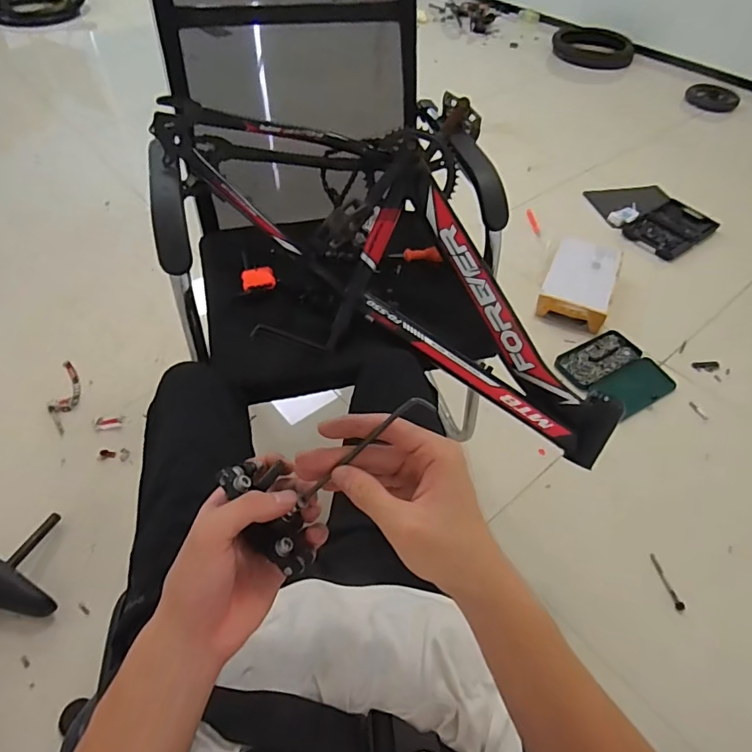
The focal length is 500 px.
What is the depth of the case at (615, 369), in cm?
140.7
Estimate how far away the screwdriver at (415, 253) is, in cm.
96.1
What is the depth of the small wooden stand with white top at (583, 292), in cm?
157.5
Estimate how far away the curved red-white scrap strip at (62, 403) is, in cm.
129.8
